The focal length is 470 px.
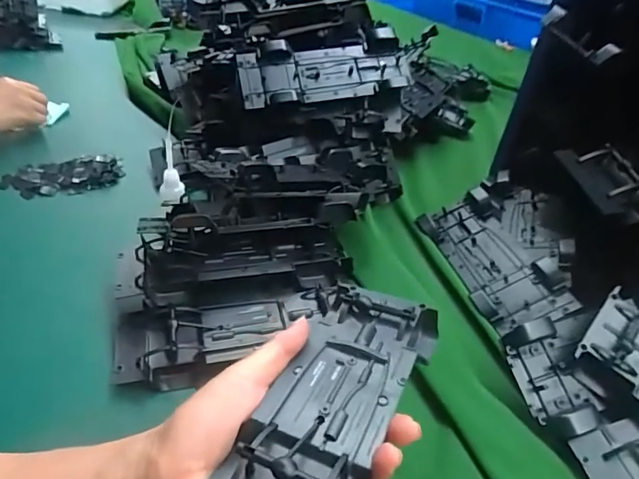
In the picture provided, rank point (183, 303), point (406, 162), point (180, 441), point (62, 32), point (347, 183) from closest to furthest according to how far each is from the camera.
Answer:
point (180, 441), point (183, 303), point (347, 183), point (406, 162), point (62, 32)

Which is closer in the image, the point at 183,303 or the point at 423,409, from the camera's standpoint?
the point at 423,409

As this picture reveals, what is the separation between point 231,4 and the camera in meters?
0.538

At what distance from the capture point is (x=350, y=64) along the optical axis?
0.545 m

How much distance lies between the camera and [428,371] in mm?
364

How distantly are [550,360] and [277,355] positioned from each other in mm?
217

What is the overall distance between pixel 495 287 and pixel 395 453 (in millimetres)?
277

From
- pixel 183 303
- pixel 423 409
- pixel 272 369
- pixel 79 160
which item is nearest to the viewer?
pixel 272 369

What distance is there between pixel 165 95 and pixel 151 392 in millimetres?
510

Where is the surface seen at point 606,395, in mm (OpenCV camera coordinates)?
(211, 115, 349)

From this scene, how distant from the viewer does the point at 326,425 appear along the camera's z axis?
248mm

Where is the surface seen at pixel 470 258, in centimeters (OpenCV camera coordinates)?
(15.9, 2.0, 49.7)

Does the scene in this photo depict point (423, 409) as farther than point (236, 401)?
Yes

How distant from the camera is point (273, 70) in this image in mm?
526

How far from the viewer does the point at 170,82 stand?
713 mm

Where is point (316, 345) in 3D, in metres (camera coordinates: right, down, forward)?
(-0.002, 0.067, 0.296)

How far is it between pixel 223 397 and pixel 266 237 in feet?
0.714

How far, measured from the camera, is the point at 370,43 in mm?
545

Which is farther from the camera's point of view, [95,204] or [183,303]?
[95,204]

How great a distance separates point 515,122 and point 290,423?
0.455 metres

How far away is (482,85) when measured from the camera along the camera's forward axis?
0.891m

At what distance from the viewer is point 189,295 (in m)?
0.410

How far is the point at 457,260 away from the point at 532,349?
0.507ft
